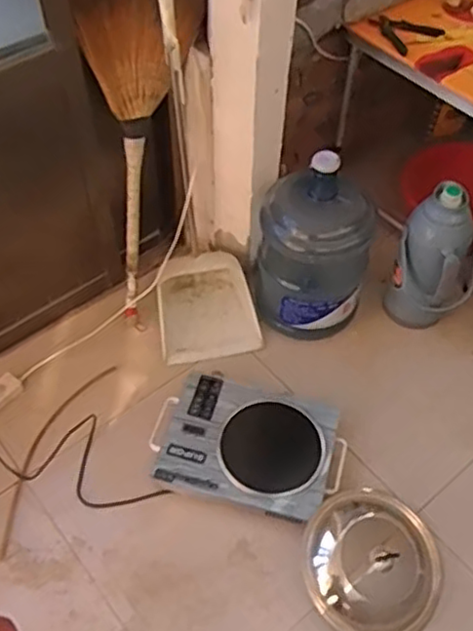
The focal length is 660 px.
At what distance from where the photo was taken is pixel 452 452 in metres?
1.504

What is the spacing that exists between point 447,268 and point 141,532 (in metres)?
0.853

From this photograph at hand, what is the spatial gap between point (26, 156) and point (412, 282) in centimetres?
88.3

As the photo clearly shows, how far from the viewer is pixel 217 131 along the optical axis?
140.0 cm

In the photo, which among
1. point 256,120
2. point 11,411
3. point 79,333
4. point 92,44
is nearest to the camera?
point 92,44

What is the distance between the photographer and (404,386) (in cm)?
156.7

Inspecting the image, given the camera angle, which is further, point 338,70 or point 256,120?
point 338,70

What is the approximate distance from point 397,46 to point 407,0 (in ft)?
0.445

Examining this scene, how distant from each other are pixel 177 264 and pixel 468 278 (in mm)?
699

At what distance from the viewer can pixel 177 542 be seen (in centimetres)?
132.6

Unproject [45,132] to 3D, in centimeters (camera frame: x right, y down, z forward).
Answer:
(-38.4, -36.9, 133.8)

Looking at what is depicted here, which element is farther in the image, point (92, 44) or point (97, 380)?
point (97, 380)

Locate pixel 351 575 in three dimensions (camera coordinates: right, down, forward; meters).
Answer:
(0.232, 0.523, 1.325)

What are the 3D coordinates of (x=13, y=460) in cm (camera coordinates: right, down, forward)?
(-48.0, 31.3, 143.1)

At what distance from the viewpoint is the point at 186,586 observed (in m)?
1.275

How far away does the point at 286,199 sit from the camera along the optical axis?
1.398m

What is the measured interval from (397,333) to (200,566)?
0.713 metres

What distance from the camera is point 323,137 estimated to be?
1.726 metres

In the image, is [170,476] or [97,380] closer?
[170,476]

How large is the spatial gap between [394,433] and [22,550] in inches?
33.18

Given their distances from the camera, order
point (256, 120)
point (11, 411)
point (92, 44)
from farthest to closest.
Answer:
1. point (11, 411)
2. point (256, 120)
3. point (92, 44)

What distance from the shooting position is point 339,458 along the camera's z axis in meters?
1.388

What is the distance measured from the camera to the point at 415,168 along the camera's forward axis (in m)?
1.778
